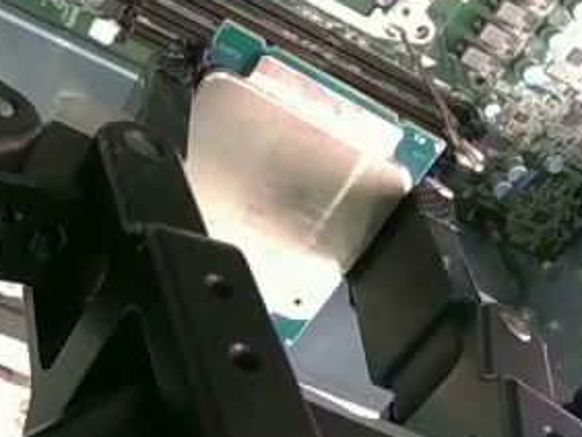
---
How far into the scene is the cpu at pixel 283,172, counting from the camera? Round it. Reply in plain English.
Looking through the camera, the cpu at pixel 283,172 is about 6 in away.

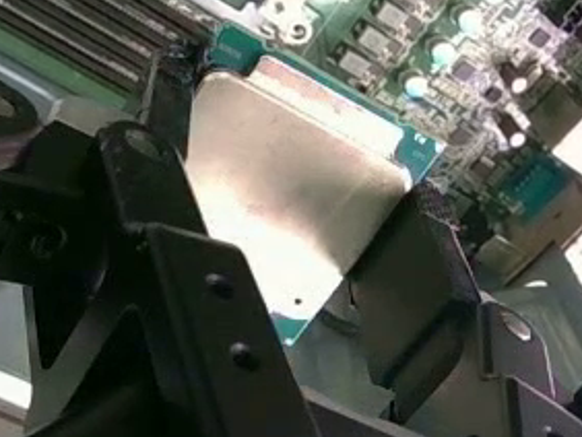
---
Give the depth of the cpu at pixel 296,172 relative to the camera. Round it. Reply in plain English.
From where the picture was taken, the cpu at pixel 296,172 is about 6 in away.

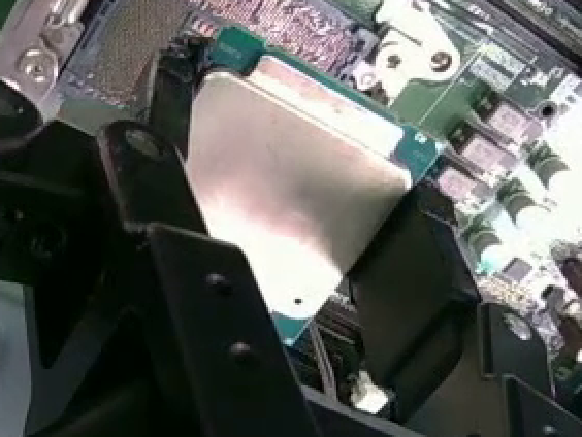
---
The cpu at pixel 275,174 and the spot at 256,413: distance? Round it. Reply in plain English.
The estimated distance from the spot at 256,413 to the cpu at pixel 275,174 is 3 in.

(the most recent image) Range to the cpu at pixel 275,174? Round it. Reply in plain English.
From the lens, the cpu at pixel 275,174 is about 6 in away.

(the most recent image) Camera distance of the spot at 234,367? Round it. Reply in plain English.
The camera's distance to the spot at 234,367 comes out to 3 in.

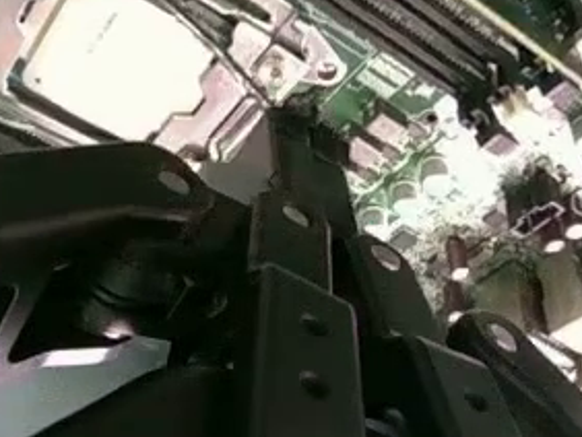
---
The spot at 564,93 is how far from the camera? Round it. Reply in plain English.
In camera coordinates, the spot at 564,93 has a depth of 8 in.

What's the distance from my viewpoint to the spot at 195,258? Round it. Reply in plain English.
From the look of it, the spot at 195,258 is 4 in from the camera.

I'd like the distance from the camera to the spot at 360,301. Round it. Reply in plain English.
The distance from the camera to the spot at 360,301 is 5 in.

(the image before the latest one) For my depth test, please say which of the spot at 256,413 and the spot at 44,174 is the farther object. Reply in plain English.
Between the spot at 256,413 and the spot at 44,174, the object deeper in the scene is the spot at 44,174.

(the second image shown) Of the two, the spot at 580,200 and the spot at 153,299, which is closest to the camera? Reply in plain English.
Weighing the spot at 580,200 against the spot at 153,299 for camera distance, the nearer is the spot at 153,299.

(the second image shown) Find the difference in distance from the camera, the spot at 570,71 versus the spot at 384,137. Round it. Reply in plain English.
Relative to the camera, the spot at 570,71 is deeper than the spot at 384,137 by 6 in.

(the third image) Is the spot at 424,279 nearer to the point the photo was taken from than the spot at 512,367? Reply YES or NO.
NO

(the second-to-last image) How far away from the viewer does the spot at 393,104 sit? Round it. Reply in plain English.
Relative to the camera, the spot at 393,104 sits at a depth of 8 in.

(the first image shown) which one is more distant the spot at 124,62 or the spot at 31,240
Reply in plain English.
Of the spot at 124,62 and the spot at 31,240, the one with the larger depth is the spot at 124,62.

